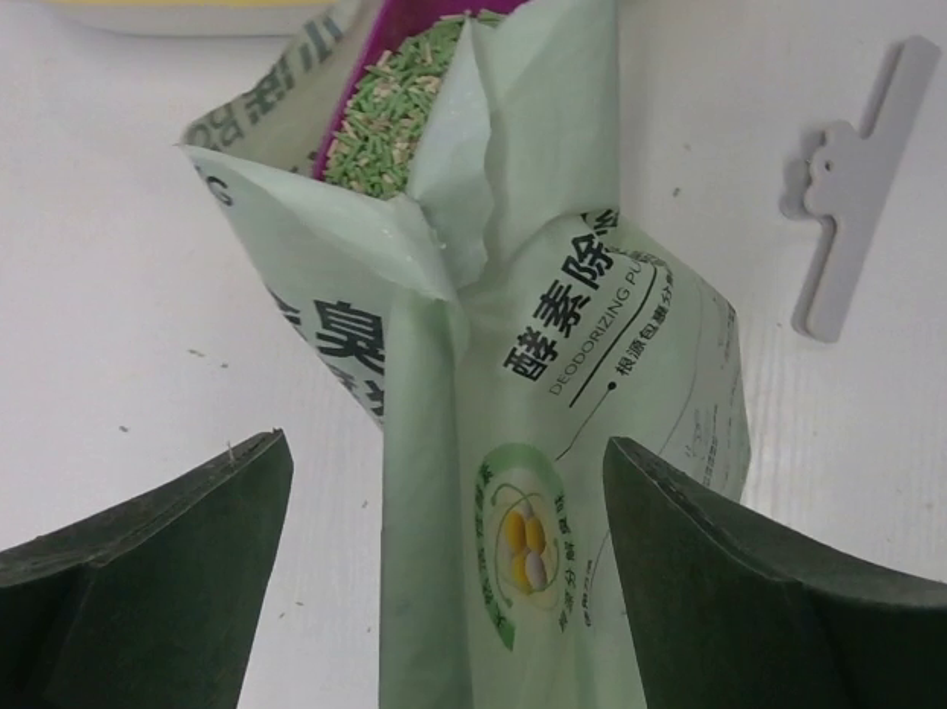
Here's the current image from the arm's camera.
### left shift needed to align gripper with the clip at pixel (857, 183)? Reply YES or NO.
NO

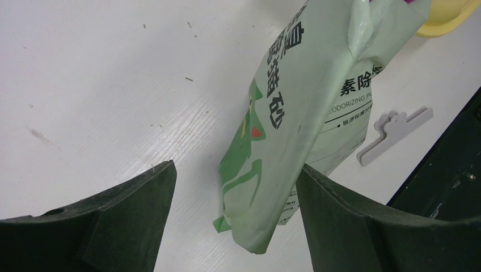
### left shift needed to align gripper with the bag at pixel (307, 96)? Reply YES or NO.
NO

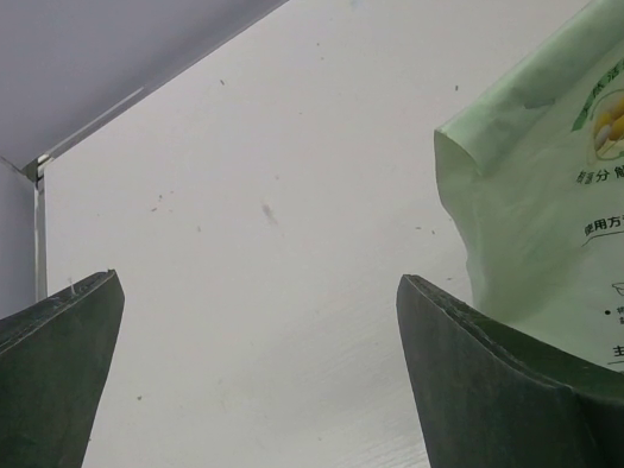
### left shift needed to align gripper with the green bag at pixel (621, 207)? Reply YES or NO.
NO

